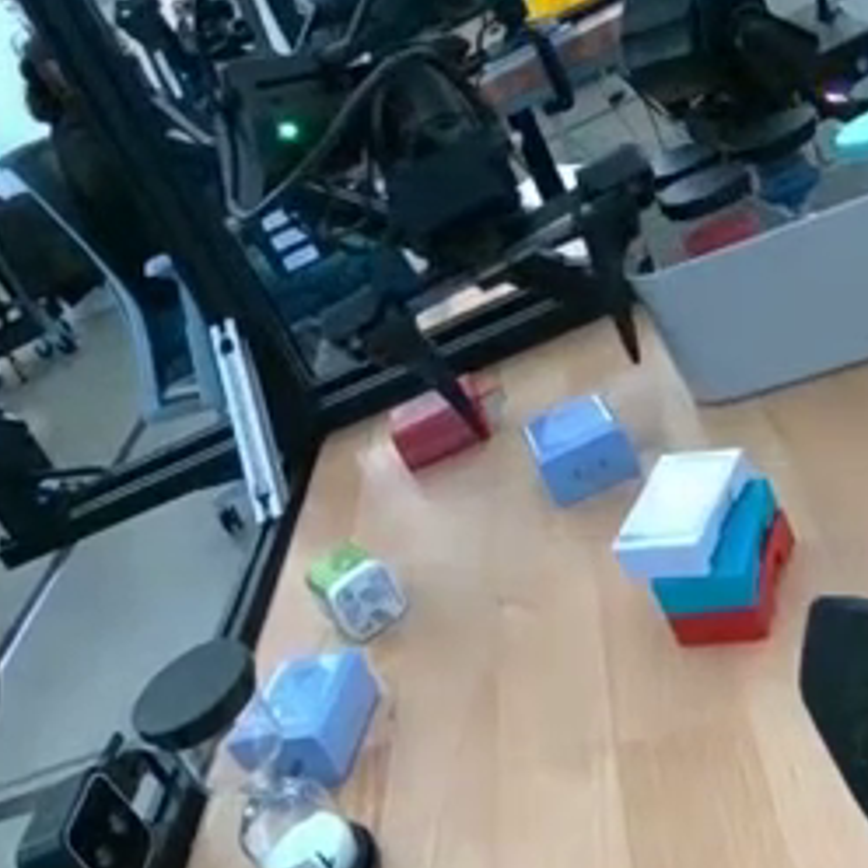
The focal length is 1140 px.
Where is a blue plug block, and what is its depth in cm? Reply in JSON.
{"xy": [712, 593], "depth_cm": 41.4}
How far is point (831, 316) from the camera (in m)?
0.530
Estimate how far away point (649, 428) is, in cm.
59.5
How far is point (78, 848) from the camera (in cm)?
43.0
